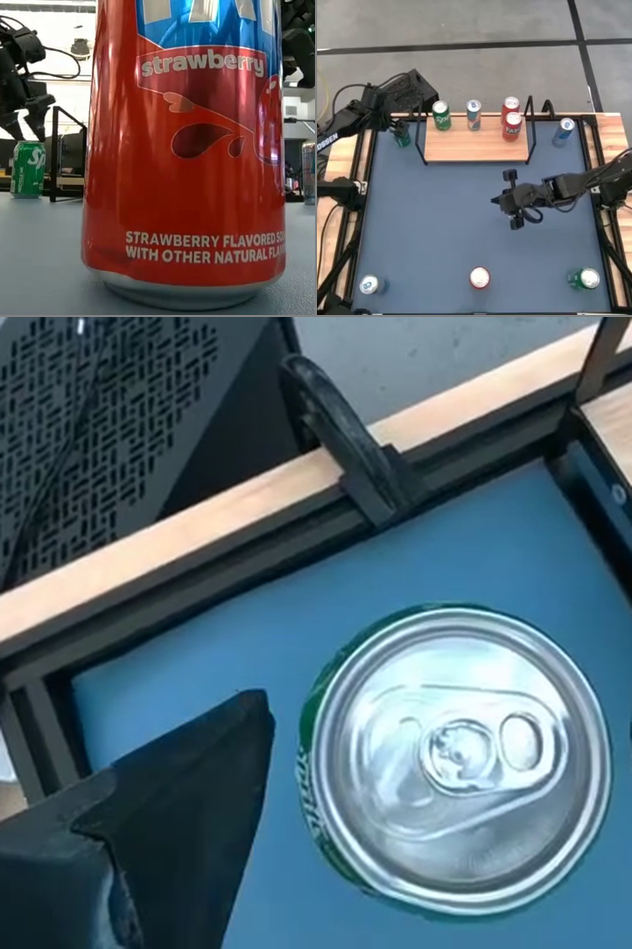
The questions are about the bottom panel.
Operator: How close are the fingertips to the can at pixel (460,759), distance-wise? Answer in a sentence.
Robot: Measured from the fingertips, the can at pixel (460,759) is 0.3 in away.
